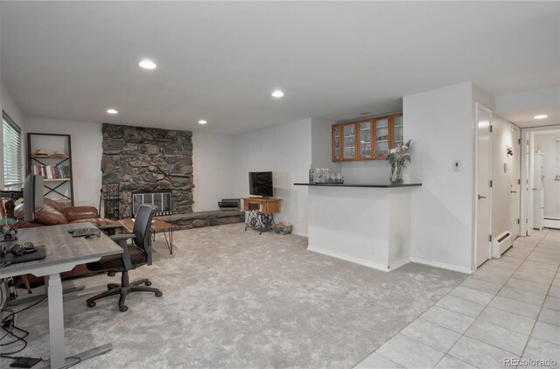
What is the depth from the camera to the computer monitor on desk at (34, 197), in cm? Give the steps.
Edges: (33, 174), (32, 221)
Physical size across the line of sight ≈ 32.4 cm
Apparent size = √((33 − 32)² + (221 − 174)²) = 47 px
Focal length ≈ 290 px
Distance = focal length × physical size / apparent size = 290 × 32.4 / 47 = 199.9 cm
